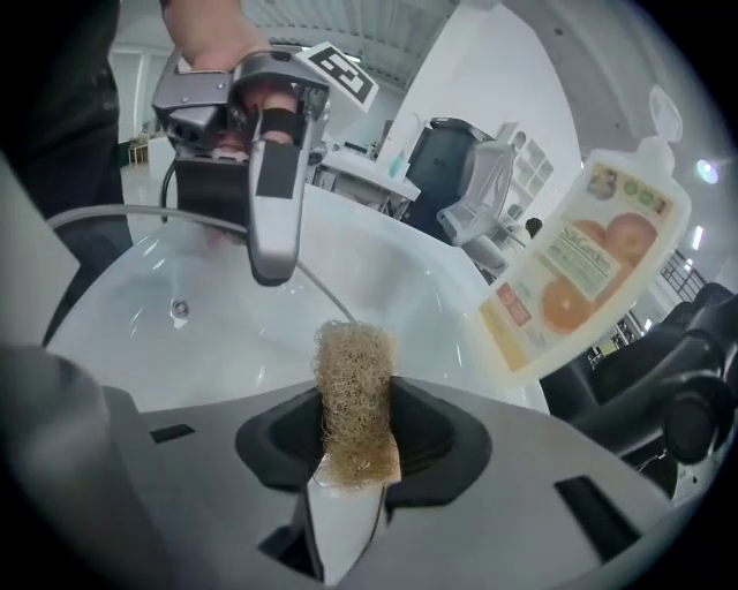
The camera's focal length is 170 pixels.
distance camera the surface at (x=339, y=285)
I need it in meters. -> 0.256 meters
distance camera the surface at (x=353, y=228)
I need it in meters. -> 0.240 meters
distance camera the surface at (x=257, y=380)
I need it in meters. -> 0.149 meters
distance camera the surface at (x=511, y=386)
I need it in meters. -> 0.107 meters
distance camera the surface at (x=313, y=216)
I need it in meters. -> 0.230 meters
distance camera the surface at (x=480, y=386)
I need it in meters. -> 0.117 meters
